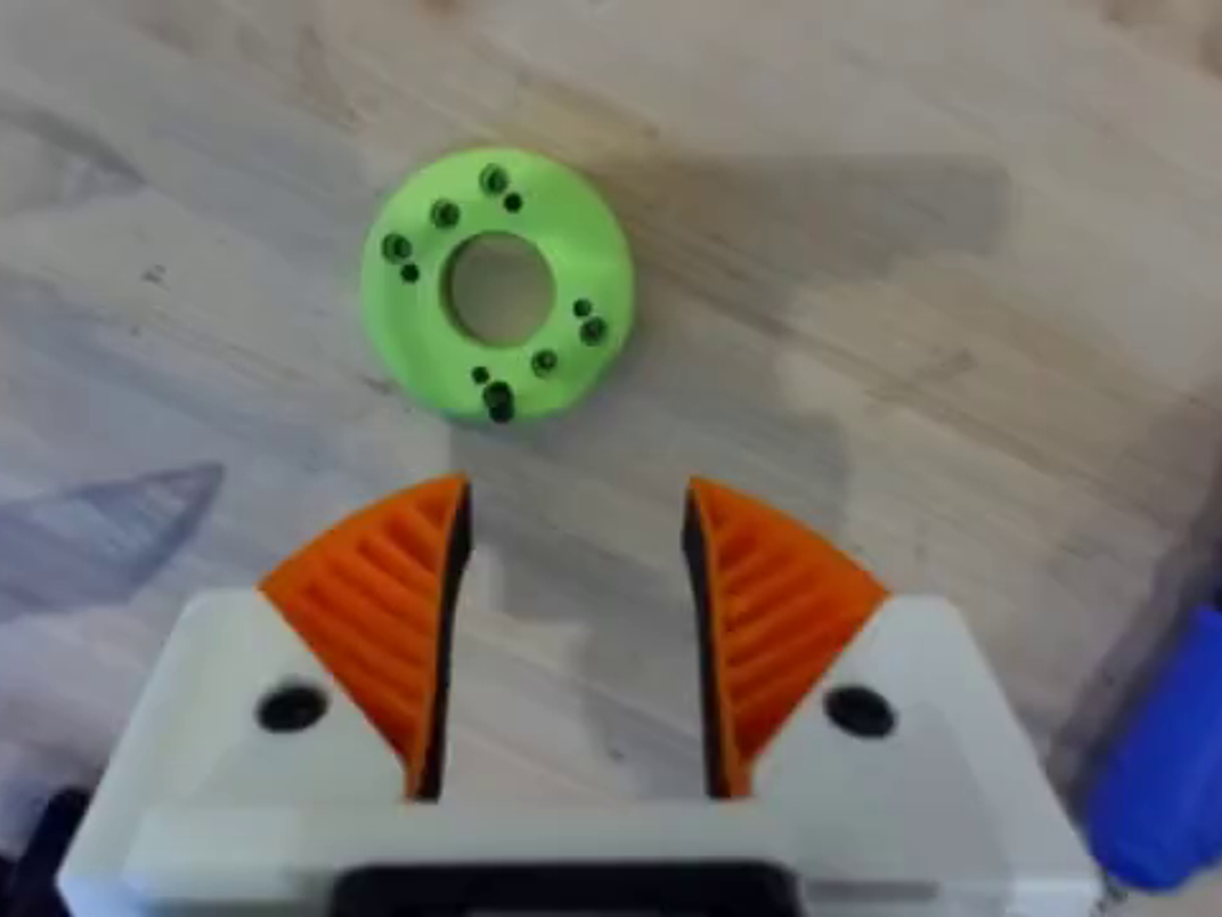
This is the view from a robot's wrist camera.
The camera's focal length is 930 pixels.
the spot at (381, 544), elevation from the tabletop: 213 mm.
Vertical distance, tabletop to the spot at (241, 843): 261 mm.
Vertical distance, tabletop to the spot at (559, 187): 19 mm.
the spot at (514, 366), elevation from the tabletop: 20 mm.
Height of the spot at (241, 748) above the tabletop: 249 mm.
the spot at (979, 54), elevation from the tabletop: 0 mm.
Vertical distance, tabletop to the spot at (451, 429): 0 mm.
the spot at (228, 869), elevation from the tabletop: 263 mm.
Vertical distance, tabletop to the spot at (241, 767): 252 mm.
